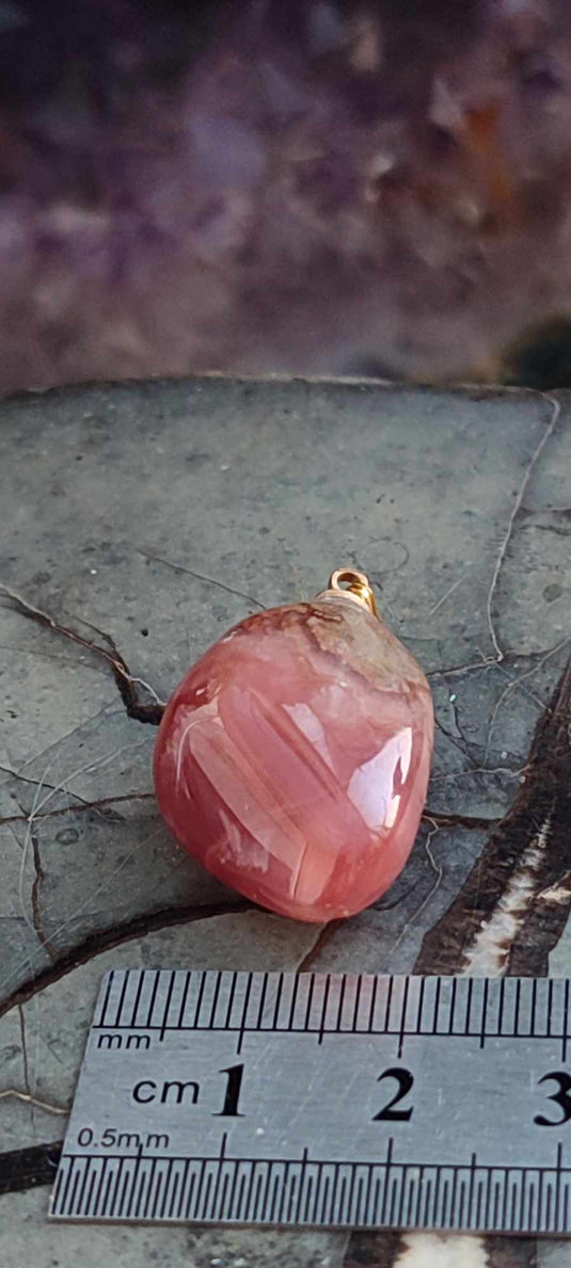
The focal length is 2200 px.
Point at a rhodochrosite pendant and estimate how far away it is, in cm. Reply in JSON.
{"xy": [300, 755], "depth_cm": 14.1}
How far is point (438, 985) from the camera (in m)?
0.14
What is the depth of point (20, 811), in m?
0.16
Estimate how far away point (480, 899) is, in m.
0.15
